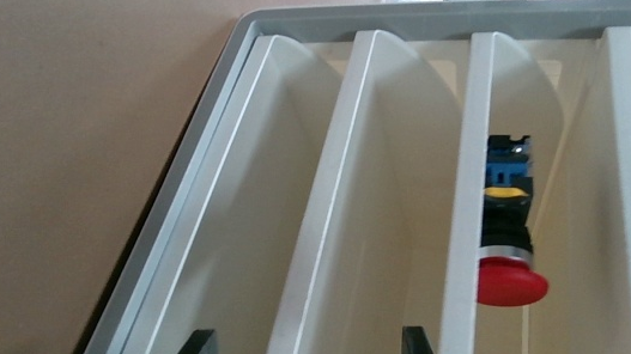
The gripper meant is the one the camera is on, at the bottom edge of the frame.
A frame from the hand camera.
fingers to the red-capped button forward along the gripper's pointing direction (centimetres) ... 3.2
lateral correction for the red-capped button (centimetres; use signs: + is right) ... +8.1
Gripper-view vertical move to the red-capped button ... up
